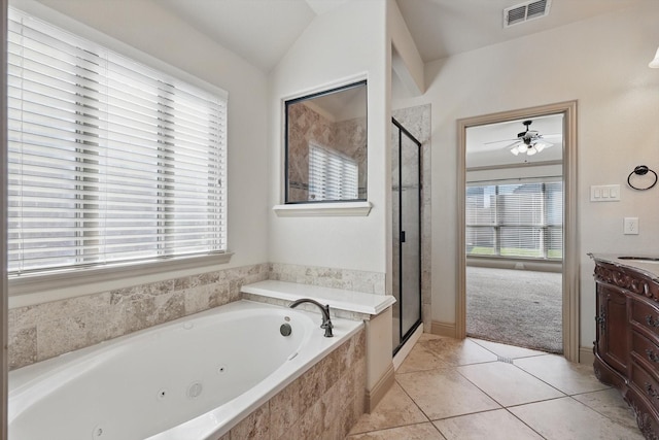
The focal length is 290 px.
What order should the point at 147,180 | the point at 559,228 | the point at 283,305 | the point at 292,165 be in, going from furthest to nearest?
the point at 559,228 → the point at 292,165 → the point at 283,305 → the point at 147,180

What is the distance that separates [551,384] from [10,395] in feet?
9.28

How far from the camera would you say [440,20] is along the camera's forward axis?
2.34 meters

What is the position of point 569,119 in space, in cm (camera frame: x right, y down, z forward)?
(191, -80, 229)

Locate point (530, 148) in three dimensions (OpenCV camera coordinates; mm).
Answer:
(2926, -1033, 4176)

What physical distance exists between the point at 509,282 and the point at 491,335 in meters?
2.73

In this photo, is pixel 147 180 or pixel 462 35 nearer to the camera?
pixel 147 180

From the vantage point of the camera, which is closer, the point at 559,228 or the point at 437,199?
the point at 437,199

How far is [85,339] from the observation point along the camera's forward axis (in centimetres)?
138

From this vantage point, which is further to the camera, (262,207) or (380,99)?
(262,207)

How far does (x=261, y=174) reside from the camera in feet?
7.84

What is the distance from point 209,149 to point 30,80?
0.91m

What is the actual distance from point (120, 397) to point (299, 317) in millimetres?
915

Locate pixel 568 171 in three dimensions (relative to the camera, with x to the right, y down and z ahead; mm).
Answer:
(1899, -384, 2279)

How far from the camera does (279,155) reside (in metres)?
2.39

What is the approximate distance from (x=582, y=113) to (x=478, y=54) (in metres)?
1.01

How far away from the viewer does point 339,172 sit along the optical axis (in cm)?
216

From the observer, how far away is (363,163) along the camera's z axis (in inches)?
79.0

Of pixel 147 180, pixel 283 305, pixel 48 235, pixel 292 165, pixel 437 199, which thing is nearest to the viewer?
pixel 48 235

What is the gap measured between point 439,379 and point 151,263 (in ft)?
6.64

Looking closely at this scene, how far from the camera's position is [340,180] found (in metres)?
2.14

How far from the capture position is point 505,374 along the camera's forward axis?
2.07 metres

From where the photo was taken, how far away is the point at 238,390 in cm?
170
